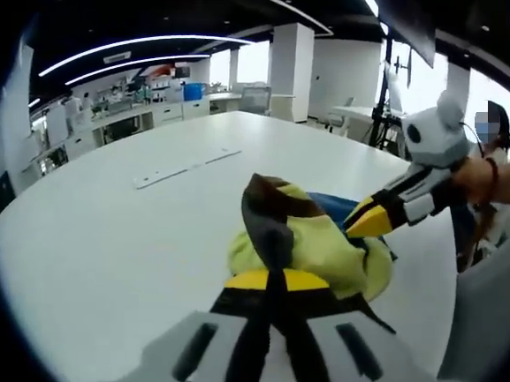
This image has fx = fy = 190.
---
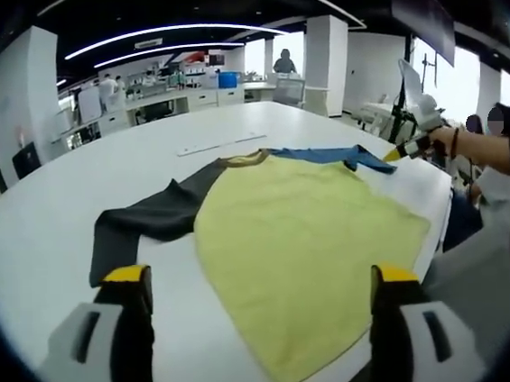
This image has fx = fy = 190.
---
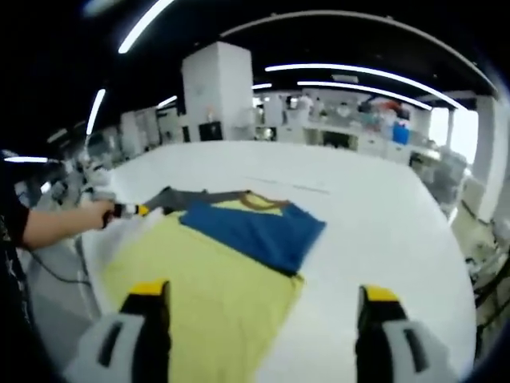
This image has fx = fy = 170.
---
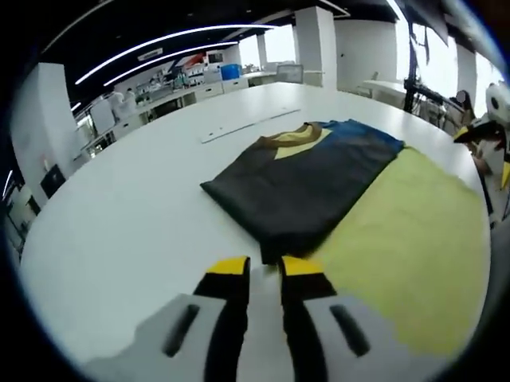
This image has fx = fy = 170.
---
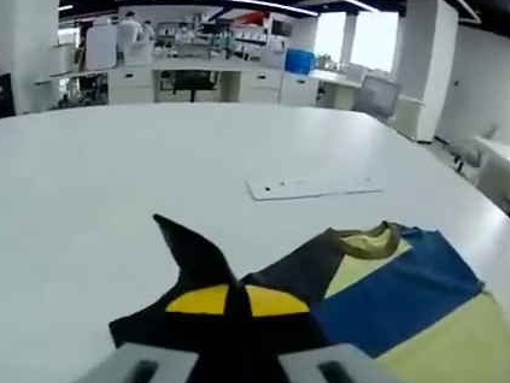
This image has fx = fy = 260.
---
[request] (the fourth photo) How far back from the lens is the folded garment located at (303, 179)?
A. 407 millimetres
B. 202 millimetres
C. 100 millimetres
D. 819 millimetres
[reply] B
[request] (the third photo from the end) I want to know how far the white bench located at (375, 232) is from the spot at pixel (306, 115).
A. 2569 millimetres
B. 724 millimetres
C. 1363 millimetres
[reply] A
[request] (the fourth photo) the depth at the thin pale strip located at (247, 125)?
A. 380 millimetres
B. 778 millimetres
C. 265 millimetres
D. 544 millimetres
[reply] A
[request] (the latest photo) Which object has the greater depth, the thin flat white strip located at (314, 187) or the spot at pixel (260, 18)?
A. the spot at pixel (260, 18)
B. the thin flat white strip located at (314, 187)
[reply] A
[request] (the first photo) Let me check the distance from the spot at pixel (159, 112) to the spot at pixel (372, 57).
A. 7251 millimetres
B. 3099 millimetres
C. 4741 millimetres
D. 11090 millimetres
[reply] C
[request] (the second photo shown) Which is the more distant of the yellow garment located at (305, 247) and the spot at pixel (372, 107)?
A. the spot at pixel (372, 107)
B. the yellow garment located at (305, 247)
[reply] A
